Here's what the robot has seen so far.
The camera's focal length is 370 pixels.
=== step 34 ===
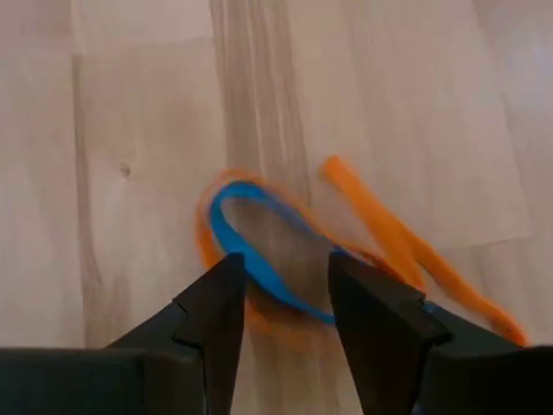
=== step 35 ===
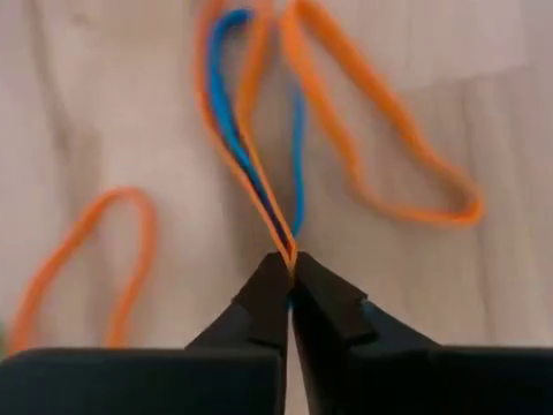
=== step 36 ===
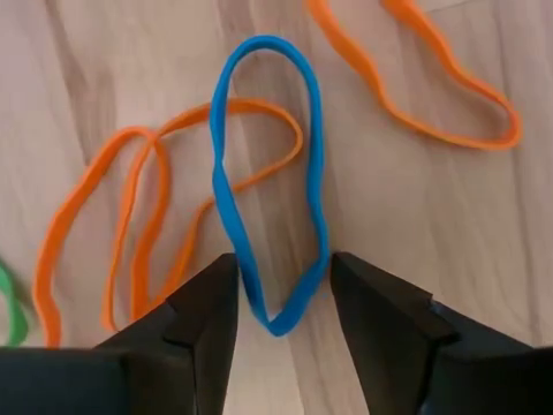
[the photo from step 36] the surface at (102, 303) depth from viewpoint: 11 centimetres
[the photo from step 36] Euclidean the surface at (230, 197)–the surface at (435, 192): 6 centimetres
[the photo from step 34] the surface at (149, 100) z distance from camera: 12 centimetres
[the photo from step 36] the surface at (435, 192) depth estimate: 11 centimetres
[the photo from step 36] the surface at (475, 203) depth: 11 centimetres
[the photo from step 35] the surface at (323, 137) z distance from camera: 11 centimetres
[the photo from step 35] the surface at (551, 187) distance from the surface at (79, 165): 14 centimetres
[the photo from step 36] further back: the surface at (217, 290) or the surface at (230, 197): The surface at (230, 197)
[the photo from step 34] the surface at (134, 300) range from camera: 11 centimetres
